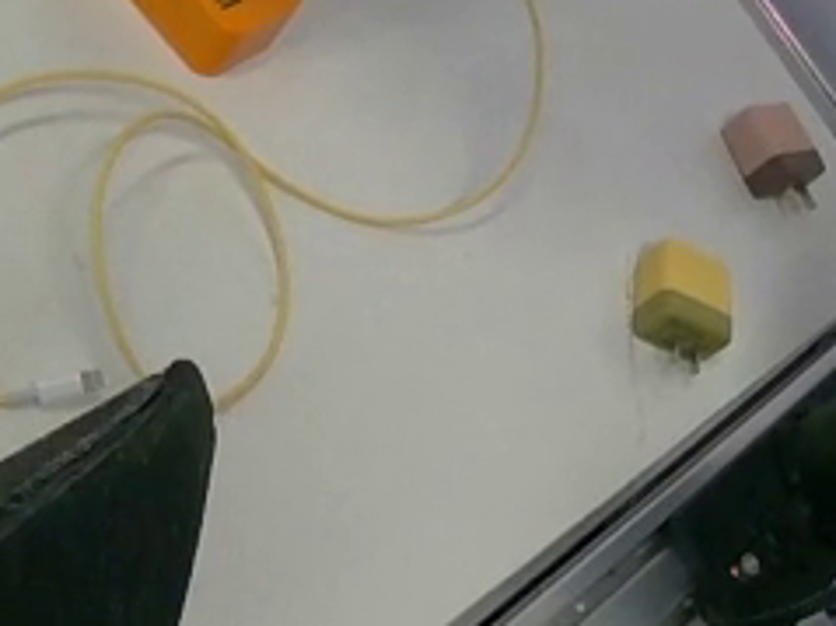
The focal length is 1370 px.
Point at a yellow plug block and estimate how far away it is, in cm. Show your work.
Location: (680, 285)
Opposite edges: (679, 354), (687, 242)
Apparent size = √((687 − 679)² + (354 − 242)²) = 112 px
Real size ≈ 5.3 cm
Depth = focal length × real size / apparent size = 1370 × 5.3 / 112 = 64.8 cm
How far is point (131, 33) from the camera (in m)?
0.544
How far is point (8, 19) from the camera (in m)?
0.513
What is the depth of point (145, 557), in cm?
12.8
